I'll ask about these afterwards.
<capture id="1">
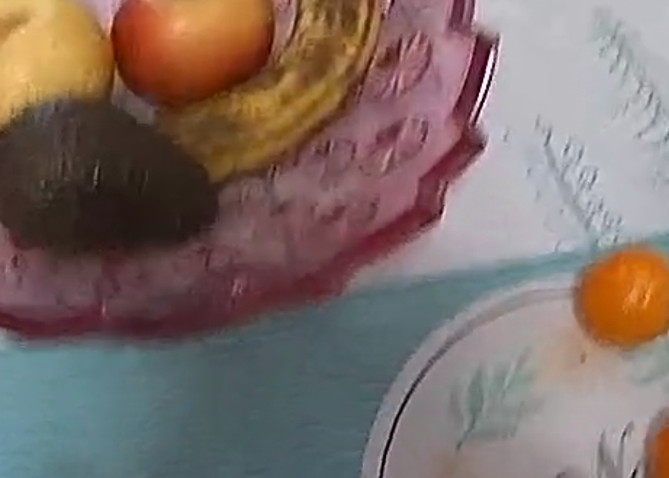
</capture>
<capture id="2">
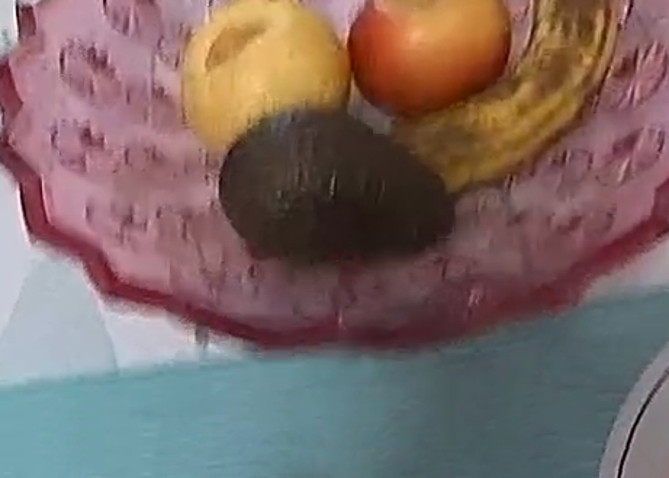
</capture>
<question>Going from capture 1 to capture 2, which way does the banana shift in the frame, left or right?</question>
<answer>Right</answer>
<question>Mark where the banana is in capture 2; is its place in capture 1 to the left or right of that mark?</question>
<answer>Left</answer>
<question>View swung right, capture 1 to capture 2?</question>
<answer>No</answer>
